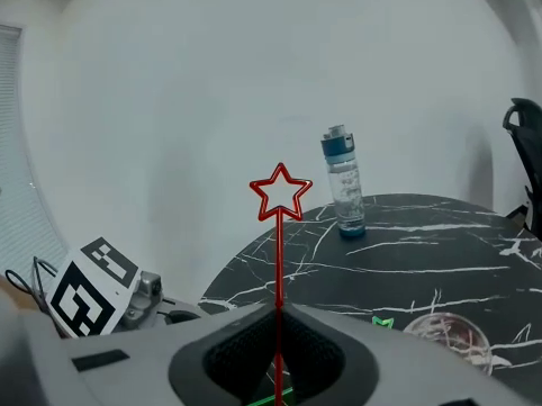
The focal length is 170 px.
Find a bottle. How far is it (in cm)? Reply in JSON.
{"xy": [336, 143], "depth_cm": 31.5}
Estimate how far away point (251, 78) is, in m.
0.51
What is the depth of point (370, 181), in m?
0.68
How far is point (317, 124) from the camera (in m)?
0.59
